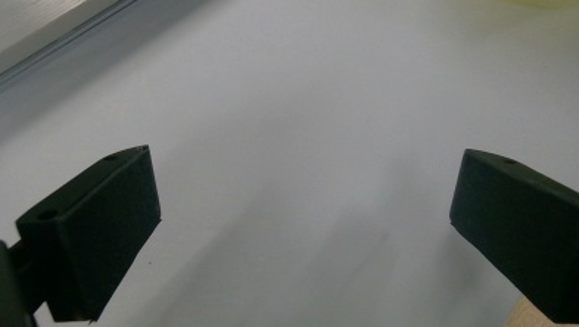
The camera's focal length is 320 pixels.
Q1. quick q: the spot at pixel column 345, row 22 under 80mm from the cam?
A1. no

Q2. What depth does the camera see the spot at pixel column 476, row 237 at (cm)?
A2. around 8.5cm

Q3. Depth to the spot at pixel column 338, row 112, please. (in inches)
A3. around 5.9in

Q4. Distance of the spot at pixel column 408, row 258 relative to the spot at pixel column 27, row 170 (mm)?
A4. around 172mm

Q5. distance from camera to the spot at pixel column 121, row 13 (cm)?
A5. around 19.7cm

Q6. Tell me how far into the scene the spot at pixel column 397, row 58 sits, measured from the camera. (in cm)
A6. around 16.4cm

